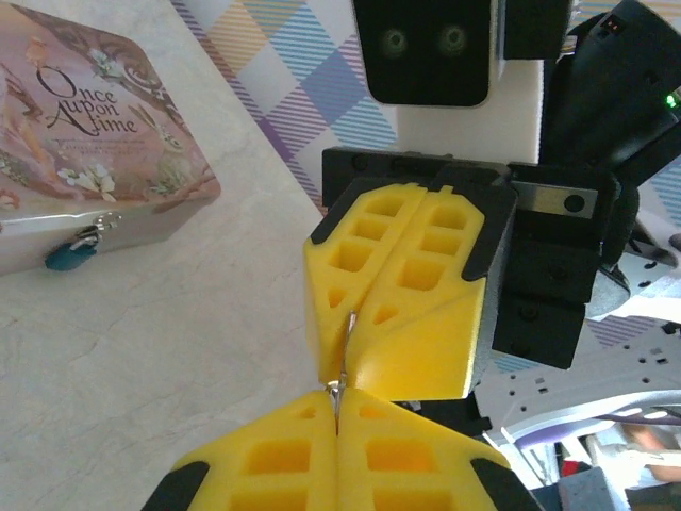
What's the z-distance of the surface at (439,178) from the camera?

About 130 mm

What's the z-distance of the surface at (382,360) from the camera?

About 91 mm

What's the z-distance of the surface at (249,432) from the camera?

About 72 mm

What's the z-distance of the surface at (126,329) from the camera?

About 346 mm

